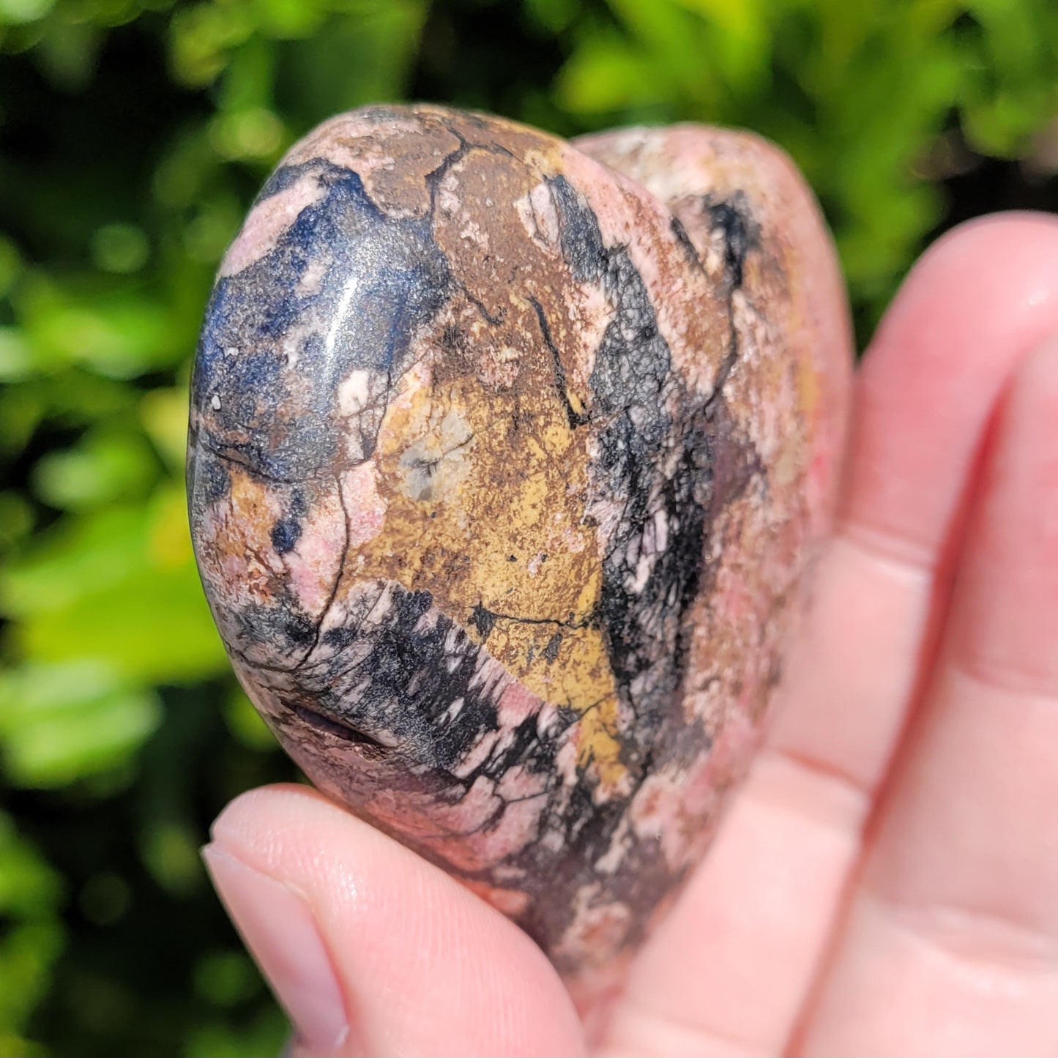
Question: Estimate how far from the lens the spot at (612, 791) is. No need to be exact.
Answer: ~5 inches.

Question: Need depth of the heart-shaped stone at (518, 487) from the camera. No need to be exact.
Answer: ~4 inches.

Question: Guess how far the spot at (474, 717) is from the lens. No need to be exact.
Answer: ~4 inches.

Question: Report the depth value at the spot at (677, 777). No need to be exact.
Answer: ~5 inches.

